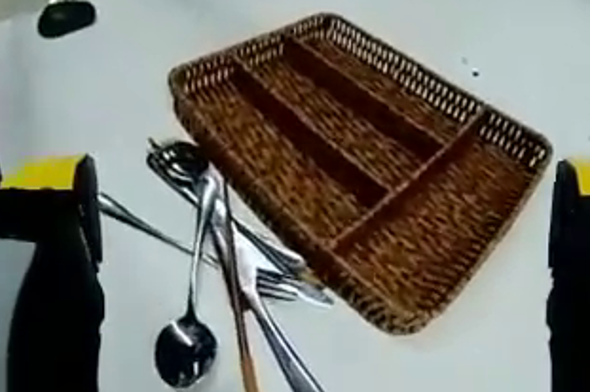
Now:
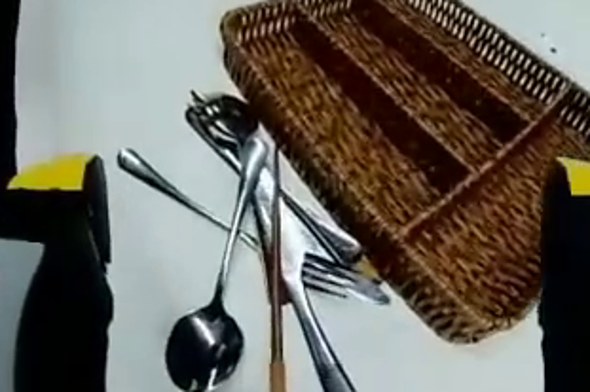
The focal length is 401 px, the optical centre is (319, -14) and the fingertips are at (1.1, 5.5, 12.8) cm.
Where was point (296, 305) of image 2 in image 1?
[255, 311]
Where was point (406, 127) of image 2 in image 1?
[334, 158]
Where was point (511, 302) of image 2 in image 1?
[440, 297]
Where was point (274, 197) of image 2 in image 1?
[227, 224]
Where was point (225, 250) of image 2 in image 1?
[191, 270]
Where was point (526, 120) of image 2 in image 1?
[440, 143]
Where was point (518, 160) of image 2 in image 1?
[440, 177]
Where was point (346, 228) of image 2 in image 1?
[290, 245]
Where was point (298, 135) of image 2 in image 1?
[241, 171]
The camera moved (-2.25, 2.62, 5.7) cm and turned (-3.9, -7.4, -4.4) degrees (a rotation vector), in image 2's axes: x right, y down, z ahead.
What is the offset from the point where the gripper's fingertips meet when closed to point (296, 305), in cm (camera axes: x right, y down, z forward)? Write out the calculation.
Same point in image 1: (255, 311)
Lens distortion: too large to triangulate
Estimated depth ≈ 19.5 cm
Right of the camera ≈ -1.4 cm
Down from the camera ≈ 20.4 cm
From the fingertips = (right, down, depth) − fingertips = (-1.4, 20.4, 19.5) − (1.1, 5.5, 12.8) = (-2.5, 14.9, 6.7) cm
Between the fingers? no
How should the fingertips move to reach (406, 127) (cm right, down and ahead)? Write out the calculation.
Same point in image 1: (334, 158)
Lens distortion: too large to triangulate
Estimated depth ≈ 30.5 cm
Right of the camera ≈ 7.1 cm
Down from the camera ≈ 11.4 cm
From the fingertips = (right, down, depth) − fingertips = (7.1, 11.4, 30.5) − (1.1, 5.5, 12.8) = (6.0, 5.9, 17.7) cm
Between the fingers? no
